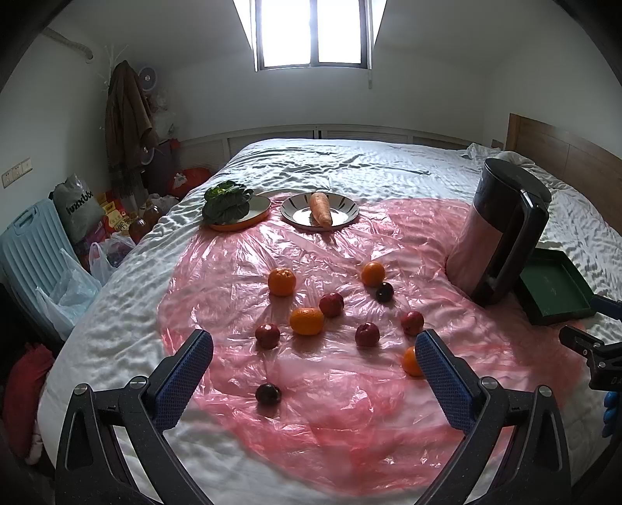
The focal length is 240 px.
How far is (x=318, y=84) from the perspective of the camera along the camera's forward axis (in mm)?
1552

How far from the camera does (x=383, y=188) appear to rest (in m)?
0.697

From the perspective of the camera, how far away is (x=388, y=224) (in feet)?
1.684

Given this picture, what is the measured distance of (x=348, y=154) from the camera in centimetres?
108.0

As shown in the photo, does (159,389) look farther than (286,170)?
No

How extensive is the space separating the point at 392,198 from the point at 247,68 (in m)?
1.817

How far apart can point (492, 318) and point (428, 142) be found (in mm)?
2040

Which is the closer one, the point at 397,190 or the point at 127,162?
the point at 397,190

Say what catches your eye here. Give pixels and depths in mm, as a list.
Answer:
- carrot (321, 210): 517 mm
- bed (350, 163): 932 mm
- plastic sheet (342, 412): 207 mm

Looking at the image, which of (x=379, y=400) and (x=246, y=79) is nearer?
(x=379, y=400)

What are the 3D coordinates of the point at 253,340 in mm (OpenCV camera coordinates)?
(-78, 104, 297)

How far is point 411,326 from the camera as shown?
0.293m

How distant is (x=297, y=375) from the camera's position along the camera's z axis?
0.253 m

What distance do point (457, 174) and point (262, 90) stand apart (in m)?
1.639

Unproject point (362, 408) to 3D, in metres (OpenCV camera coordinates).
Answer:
(0.051, 0.150, 0.209)

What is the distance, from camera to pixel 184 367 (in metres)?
0.078

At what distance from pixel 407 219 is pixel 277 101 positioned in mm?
1738

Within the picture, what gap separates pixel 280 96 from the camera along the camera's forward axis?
1621 millimetres
